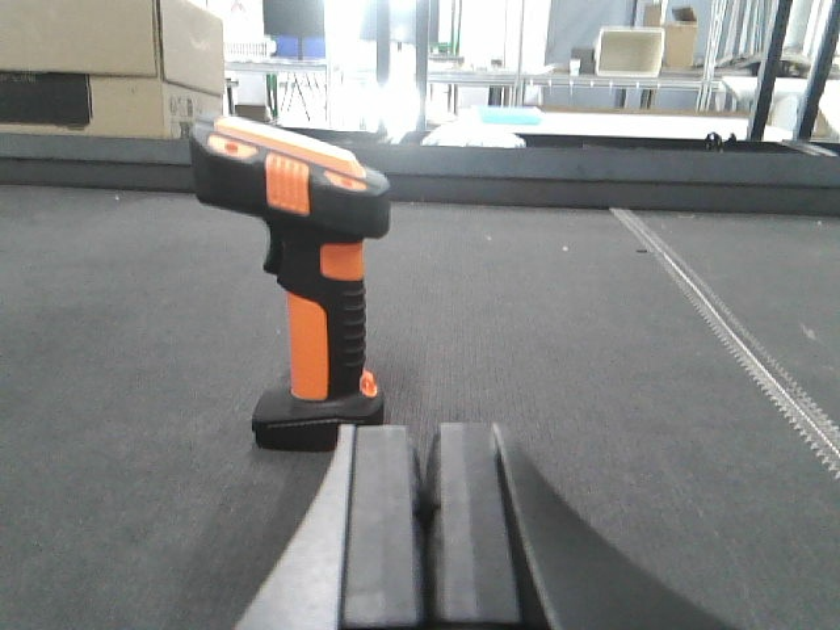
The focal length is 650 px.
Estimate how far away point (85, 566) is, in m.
0.300
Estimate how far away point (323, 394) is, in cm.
38.1
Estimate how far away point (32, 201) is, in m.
0.925
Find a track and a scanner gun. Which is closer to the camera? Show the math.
Track: pixel (735, 335), depth ≈ 55.7 cm
Scanner gun: pixel (309, 276), depth ≈ 35.0 cm
Compare the depths: 35.0 < 55.7
Answer: scanner gun
